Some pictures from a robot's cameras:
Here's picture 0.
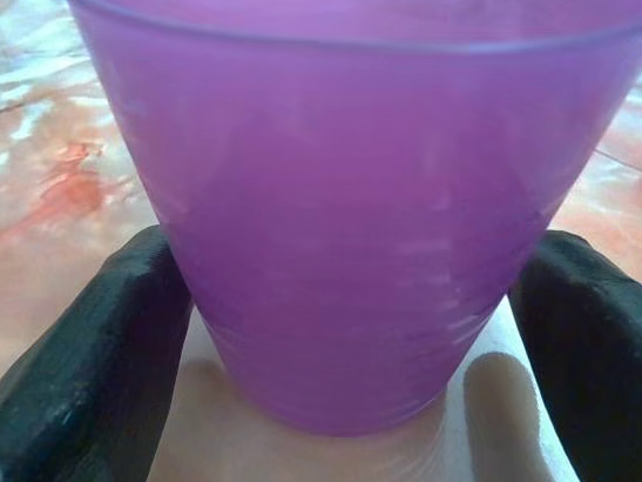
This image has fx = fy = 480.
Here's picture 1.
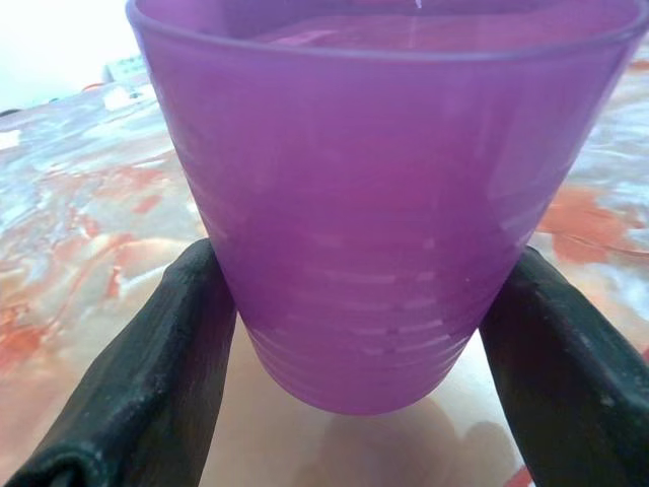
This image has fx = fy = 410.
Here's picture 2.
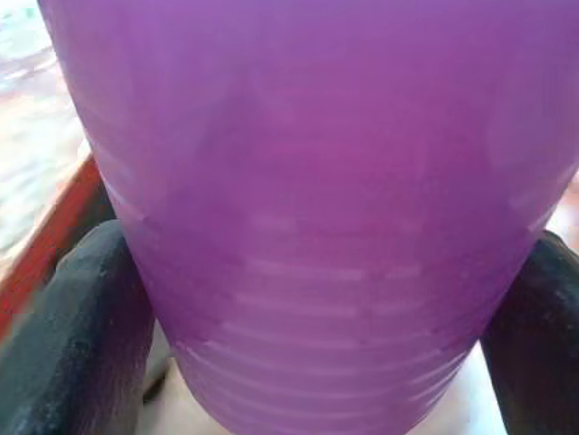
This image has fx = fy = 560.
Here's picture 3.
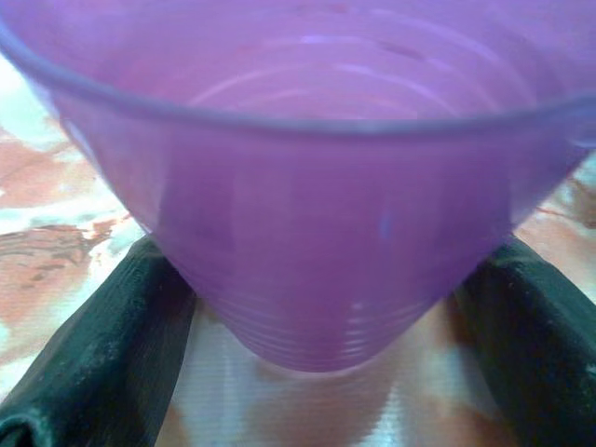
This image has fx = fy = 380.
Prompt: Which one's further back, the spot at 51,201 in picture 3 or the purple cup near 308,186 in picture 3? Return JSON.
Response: {"result": "spot at 51,201 in picture 3"}

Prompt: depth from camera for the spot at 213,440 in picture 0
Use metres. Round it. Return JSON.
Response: {"result_m": 0.10}

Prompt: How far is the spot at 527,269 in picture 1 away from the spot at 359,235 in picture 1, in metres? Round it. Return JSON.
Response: {"result_m": 0.04}

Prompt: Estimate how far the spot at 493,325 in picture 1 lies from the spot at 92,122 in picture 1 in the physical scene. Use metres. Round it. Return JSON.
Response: {"result_m": 0.61}

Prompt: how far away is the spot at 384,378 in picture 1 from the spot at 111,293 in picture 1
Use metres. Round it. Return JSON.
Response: {"result_m": 0.18}

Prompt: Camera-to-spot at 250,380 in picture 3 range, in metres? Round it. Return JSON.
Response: {"result_m": 0.09}

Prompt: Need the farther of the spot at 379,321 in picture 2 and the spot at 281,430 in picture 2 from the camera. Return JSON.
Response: {"result": "spot at 281,430 in picture 2"}

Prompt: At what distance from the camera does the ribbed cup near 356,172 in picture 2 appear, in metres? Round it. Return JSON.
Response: {"result_m": 0.06}

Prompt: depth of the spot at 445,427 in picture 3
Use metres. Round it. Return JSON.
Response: {"result_m": 0.09}

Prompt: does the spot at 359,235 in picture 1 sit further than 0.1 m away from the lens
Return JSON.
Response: {"result": false}

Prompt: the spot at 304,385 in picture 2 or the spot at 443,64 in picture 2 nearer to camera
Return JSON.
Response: {"result": "spot at 443,64 in picture 2"}

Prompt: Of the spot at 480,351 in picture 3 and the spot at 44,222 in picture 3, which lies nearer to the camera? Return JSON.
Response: {"result": "spot at 480,351 in picture 3"}

